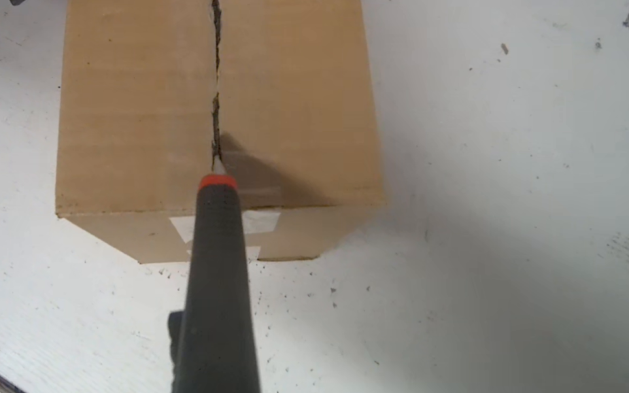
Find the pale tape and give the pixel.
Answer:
(259, 221)

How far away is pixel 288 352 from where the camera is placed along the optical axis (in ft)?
1.04

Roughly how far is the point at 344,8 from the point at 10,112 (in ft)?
0.93

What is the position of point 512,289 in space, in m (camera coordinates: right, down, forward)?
(0.136, 0.062, 0.359)

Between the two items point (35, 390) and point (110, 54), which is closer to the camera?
point (110, 54)

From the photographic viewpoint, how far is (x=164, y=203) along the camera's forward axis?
16.5 centimetres

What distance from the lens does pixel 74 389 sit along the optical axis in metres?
0.28

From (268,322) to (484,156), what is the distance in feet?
0.68

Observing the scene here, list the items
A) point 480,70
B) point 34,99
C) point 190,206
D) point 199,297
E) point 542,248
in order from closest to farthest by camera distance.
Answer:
point 199,297
point 190,206
point 34,99
point 542,248
point 480,70

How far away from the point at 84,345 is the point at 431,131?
0.30 m

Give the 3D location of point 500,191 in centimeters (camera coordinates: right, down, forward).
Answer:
(13.5, -0.4, 37.6)

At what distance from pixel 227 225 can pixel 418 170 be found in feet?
0.93

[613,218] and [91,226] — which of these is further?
[613,218]

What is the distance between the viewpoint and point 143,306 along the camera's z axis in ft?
1.00

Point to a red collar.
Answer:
(218,180)

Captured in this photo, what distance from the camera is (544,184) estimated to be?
38.4 centimetres

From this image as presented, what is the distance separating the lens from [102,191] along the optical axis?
16.1 centimetres

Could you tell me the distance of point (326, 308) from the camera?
0.33m

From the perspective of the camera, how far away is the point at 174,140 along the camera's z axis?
171 millimetres
